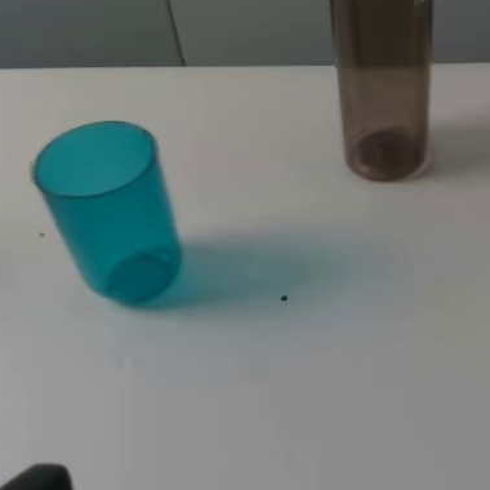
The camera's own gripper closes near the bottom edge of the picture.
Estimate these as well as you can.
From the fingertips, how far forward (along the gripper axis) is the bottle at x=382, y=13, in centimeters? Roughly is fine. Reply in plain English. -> In the gripper's forward direction, the gap from the tips to the bottle at x=382, y=13 measures 41 cm.
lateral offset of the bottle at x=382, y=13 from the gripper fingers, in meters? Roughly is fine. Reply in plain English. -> The lateral offset of the bottle at x=382, y=13 from the gripper fingertips is 0.03 m to the right.
